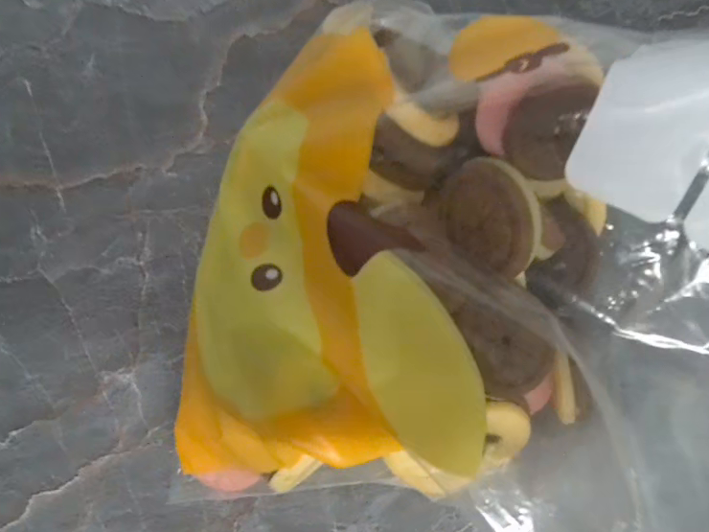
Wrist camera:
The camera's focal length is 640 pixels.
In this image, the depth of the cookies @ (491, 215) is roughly 6 in.
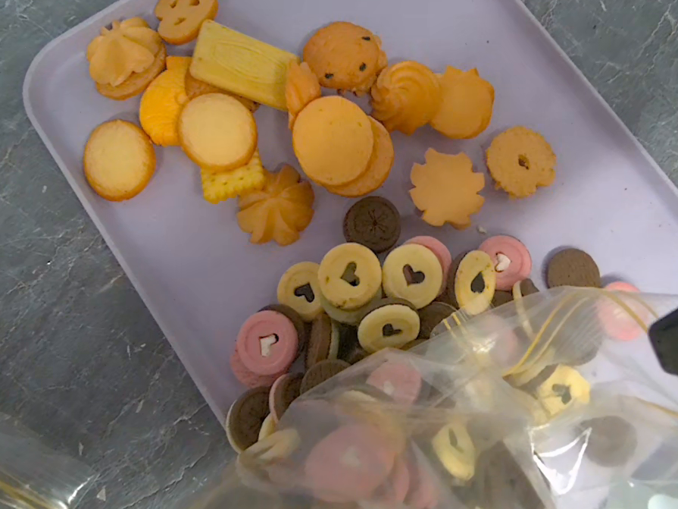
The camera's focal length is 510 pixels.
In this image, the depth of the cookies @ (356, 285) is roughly 10 in.
